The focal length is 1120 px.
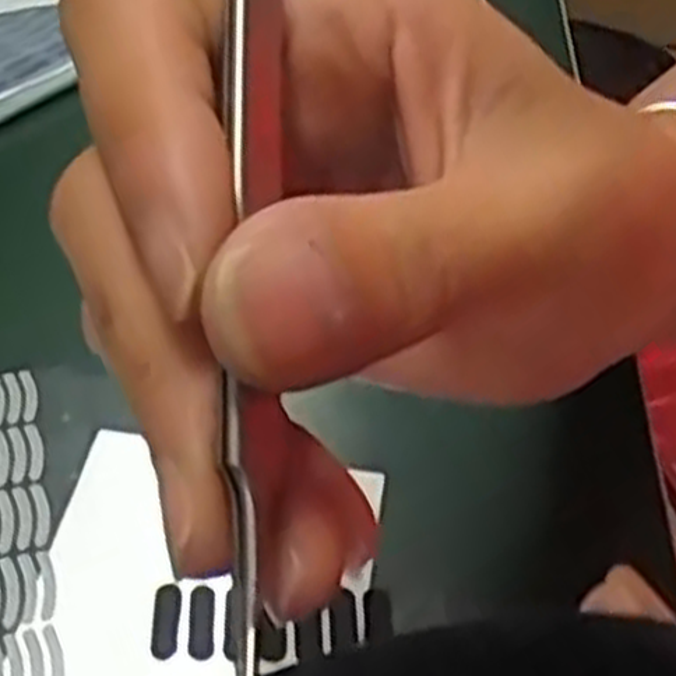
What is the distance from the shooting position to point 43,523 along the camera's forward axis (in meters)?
0.283

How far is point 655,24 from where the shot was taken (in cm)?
131.3

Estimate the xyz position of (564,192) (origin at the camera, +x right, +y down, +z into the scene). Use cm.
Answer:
(3.1, -2.0, 15.7)

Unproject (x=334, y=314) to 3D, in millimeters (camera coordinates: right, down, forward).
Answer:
(0, -3, 131)

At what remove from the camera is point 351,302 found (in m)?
0.133

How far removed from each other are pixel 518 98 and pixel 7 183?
277 millimetres

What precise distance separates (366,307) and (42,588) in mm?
167

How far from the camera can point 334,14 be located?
16.1 cm

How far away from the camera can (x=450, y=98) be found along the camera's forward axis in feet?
0.554

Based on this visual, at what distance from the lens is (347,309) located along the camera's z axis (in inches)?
5.19

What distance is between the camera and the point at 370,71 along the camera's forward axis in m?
0.166

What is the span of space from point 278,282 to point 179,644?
0.157 metres

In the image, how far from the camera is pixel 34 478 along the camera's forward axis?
29.5cm

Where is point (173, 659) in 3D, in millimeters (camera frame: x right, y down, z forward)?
(-38, 73, 258)

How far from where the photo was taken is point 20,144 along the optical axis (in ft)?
1.377
